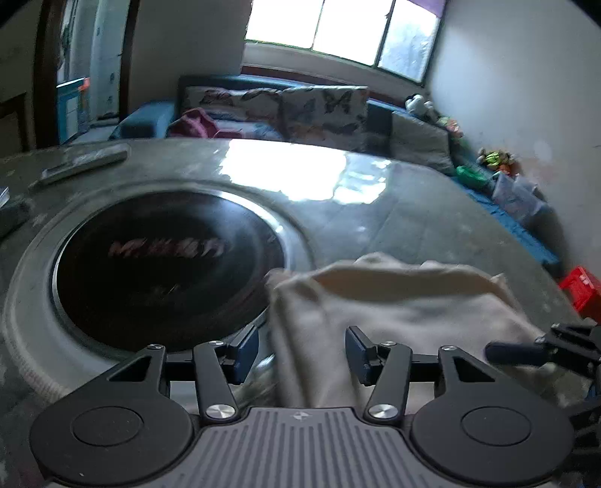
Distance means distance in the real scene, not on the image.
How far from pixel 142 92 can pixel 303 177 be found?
1.775 metres

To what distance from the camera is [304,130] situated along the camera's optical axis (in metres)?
1.665

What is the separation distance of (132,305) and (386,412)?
0.193 metres

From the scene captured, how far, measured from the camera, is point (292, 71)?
1.879 m

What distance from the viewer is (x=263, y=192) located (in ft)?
1.139

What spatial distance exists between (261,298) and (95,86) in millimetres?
4268

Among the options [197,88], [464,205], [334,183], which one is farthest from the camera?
[197,88]

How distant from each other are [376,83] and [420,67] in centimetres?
72.4

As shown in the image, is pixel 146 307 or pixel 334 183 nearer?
pixel 146 307

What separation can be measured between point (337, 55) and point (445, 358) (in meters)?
2.995

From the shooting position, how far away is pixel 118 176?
0.314 meters

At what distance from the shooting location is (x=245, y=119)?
150.9cm

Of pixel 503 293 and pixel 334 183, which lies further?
pixel 334 183

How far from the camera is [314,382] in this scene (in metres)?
0.150

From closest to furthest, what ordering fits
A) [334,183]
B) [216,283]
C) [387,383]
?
[387,383], [216,283], [334,183]

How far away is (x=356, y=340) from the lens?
12.1 centimetres

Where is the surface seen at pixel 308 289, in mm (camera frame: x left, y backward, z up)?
(-4, -201, -18)

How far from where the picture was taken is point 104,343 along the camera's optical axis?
152 mm

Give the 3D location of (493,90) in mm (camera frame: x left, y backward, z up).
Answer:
(-1737, -1724, 1588)

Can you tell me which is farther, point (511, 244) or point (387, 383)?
point (511, 244)

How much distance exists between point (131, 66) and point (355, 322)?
207.1cm

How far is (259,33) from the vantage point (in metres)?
1.885

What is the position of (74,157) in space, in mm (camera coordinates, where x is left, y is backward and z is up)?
(401, -338, 188)
